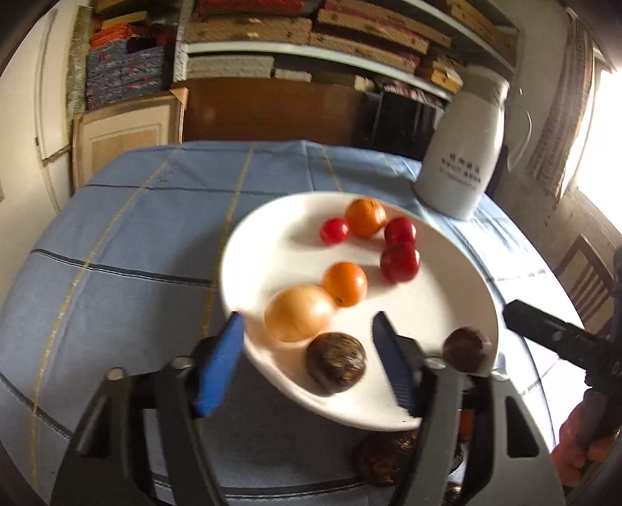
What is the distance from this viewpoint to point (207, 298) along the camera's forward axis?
0.608 ft

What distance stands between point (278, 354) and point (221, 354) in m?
0.070

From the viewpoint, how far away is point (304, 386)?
13.1cm

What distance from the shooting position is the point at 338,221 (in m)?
0.239

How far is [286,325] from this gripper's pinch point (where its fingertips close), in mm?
17

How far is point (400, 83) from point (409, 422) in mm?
1341

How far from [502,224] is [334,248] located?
45.4cm

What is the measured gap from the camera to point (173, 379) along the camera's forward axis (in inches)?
2.44

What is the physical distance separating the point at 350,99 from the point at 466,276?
1024 mm

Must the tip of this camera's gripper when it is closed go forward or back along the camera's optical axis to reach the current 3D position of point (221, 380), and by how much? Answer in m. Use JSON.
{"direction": "back", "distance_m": 0.055}

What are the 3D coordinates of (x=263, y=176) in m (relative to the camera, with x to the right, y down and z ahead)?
(-0.070, -0.126, 0.363)

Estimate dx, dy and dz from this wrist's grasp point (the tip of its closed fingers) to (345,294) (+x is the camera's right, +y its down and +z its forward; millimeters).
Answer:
(28, -6, 43)

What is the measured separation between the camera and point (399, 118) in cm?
92.9

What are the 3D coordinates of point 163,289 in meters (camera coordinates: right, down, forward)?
(-0.126, 0.029, 0.182)

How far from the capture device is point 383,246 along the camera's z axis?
26.5cm

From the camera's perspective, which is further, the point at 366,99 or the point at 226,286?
the point at 366,99

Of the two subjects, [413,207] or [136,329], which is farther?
[413,207]

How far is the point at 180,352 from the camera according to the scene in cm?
14.6

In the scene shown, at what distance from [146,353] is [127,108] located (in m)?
1.146

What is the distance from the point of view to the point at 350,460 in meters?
0.110

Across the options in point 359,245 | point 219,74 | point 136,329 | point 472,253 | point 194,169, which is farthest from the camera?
point 219,74

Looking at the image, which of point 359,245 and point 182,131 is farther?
point 182,131

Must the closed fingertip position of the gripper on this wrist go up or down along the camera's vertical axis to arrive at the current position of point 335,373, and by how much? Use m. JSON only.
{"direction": "down", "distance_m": 0.032}

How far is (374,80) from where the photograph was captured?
947 millimetres

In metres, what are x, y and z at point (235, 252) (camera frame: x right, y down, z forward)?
(-0.056, -0.003, 0.182)

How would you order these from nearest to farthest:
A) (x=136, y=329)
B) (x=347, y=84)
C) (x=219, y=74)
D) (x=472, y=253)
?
1. (x=136, y=329)
2. (x=472, y=253)
3. (x=219, y=74)
4. (x=347, y=84)

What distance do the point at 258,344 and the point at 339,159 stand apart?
44.0 centimetres
